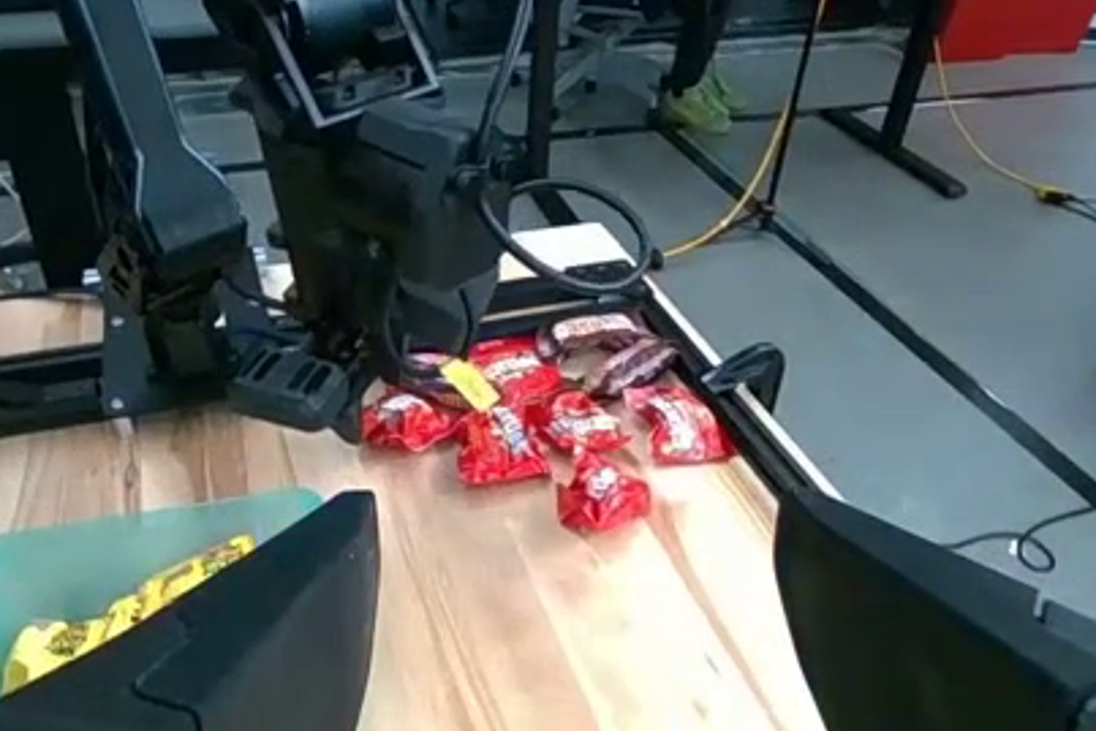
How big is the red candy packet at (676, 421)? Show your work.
Actual size ≈ 6.3 cm
Opposite edges: (659, 387), (697, 462)
Apparent size = sqrt((697 - 659)^2 + (462 - 387)^2) = 84 px
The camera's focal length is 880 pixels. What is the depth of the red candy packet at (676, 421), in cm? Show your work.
Depth = focal length * actual size / apparent size = 880 * 6.3 / 84 = 66.0 cm
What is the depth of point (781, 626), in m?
0.519
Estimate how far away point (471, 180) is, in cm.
38.5
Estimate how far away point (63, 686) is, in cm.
6.0
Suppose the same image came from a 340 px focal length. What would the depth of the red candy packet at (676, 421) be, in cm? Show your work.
Depth = focal length * actual size / apparent size = 340 * 6.3 / 84 = 25.5 cm
